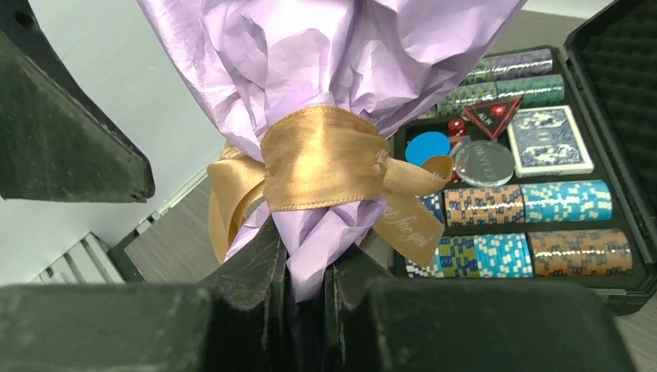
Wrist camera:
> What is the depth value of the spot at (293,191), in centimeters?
10 cm
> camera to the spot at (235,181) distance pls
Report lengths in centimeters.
15 cm
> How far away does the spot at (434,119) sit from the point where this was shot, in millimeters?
470 mm
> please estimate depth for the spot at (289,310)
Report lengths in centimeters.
9 cm
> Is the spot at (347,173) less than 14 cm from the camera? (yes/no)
yes
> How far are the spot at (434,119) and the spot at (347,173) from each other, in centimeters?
40 cm
